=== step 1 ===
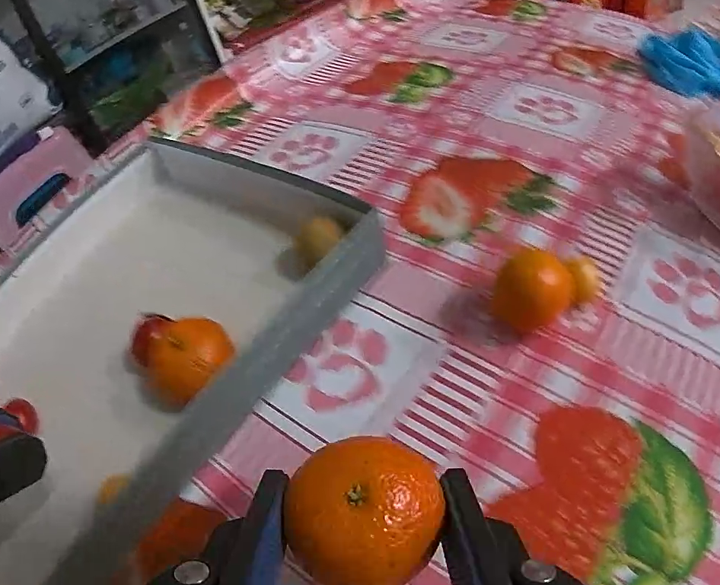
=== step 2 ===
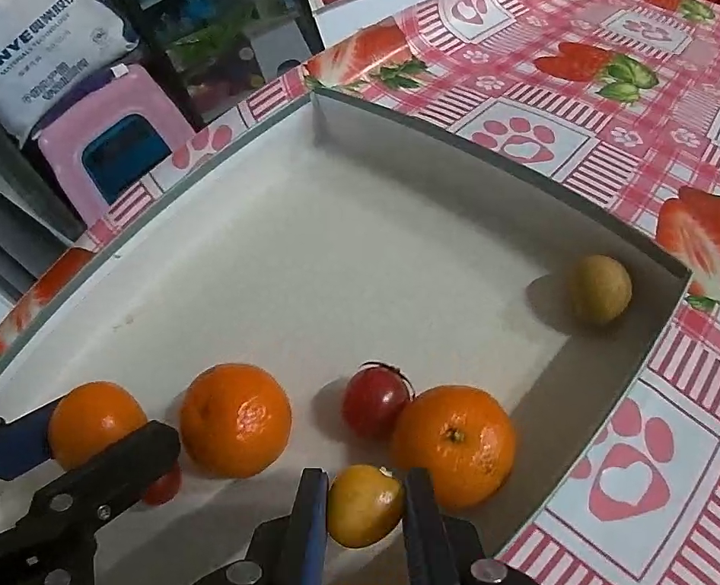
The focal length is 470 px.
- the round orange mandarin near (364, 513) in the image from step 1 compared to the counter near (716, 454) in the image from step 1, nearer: the round orange mandarin
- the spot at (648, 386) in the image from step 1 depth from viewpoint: 160mm
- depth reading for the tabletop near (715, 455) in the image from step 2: 124mm
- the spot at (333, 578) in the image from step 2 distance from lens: 130mm
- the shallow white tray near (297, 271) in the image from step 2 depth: 210mm
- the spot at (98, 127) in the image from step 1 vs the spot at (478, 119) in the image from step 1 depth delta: 906mm
